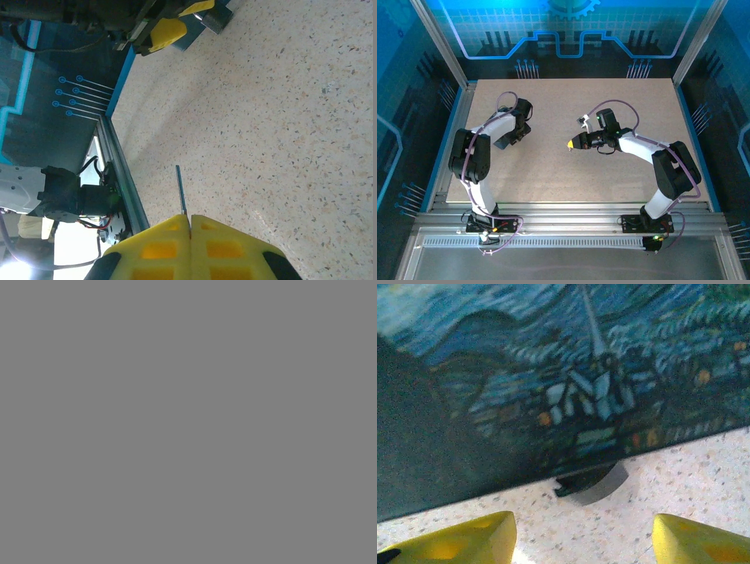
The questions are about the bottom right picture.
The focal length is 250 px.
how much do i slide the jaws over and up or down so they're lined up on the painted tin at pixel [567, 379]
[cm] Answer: 0.4 centimetres to the left; 5.9 centimetres up
